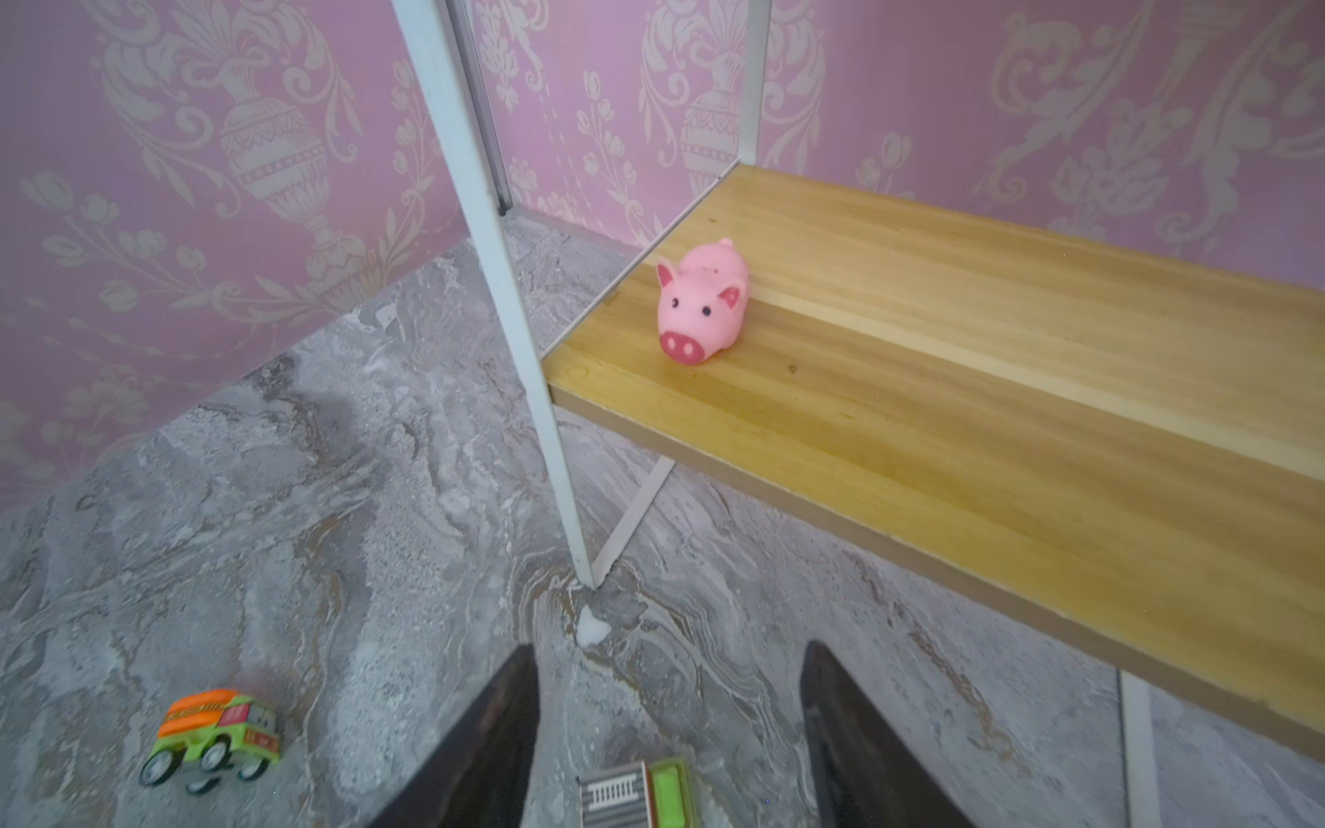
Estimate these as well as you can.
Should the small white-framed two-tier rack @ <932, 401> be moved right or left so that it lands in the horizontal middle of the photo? left
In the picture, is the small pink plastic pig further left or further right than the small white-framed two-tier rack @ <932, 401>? left
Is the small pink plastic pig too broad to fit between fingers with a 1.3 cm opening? Yes
